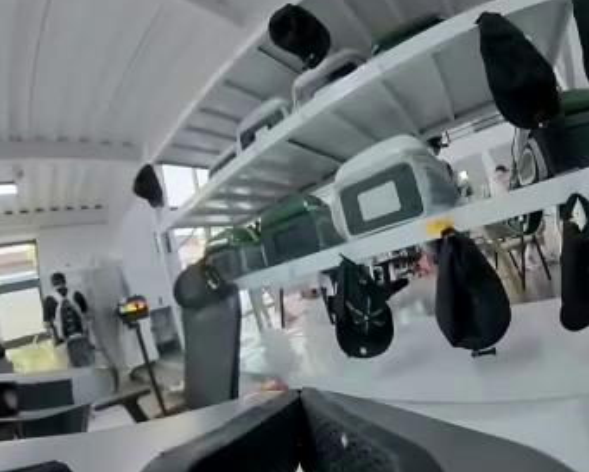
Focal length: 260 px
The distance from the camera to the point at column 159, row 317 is 3760 millimeters.
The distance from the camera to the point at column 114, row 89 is 1903 millimeters.
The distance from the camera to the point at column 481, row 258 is 454 millimeters.
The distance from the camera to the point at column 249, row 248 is 1134 millimeters.
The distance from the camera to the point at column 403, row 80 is 664 millimeters.
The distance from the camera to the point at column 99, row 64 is 1603 millimeters.
